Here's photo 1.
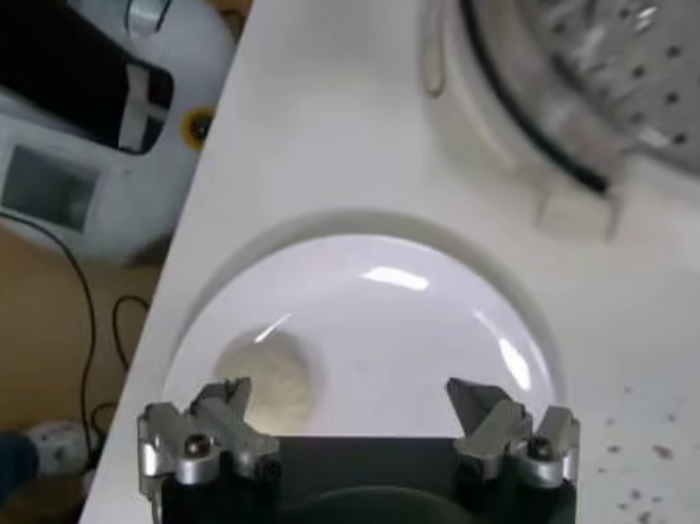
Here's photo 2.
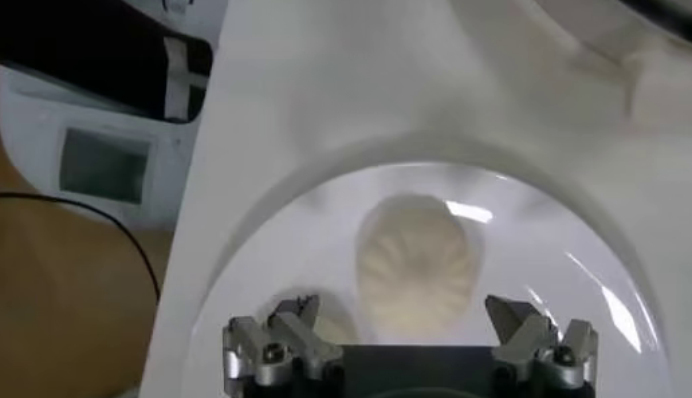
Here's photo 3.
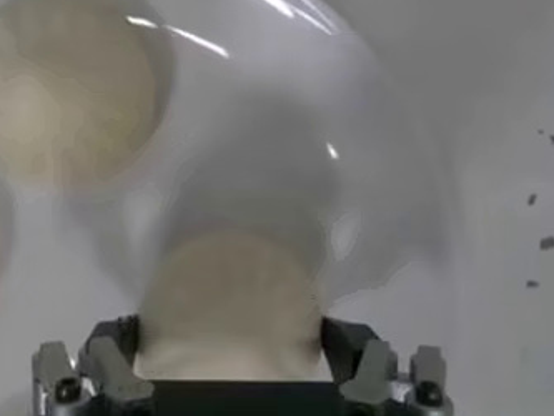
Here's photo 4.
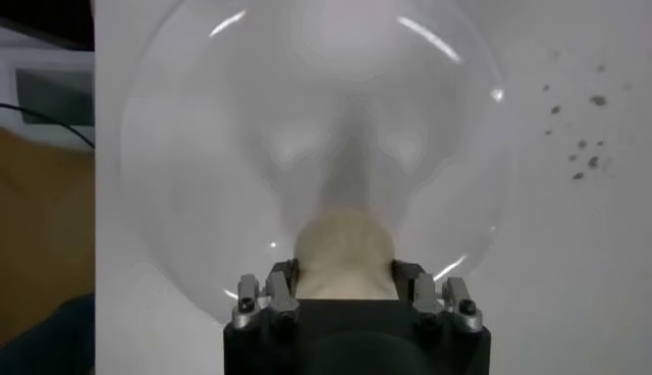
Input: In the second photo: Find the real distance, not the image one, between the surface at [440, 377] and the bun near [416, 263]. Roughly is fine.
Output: About 6 in
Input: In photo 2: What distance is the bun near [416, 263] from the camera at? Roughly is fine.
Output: About 12 in
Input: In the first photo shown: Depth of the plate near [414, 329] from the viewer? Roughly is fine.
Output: About 17 in
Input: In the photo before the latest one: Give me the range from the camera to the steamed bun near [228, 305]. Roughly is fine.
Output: About 9 in
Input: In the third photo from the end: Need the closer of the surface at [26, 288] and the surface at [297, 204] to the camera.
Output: The surface at [297, 204]
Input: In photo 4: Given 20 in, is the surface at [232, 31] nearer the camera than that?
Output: Yes
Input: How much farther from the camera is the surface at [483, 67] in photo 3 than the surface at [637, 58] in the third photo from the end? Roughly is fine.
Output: 4 in
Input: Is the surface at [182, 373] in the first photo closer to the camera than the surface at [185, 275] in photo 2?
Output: No
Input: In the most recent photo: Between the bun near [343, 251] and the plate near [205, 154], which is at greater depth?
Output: The plate
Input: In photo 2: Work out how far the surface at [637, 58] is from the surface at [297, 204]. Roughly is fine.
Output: About 8 in
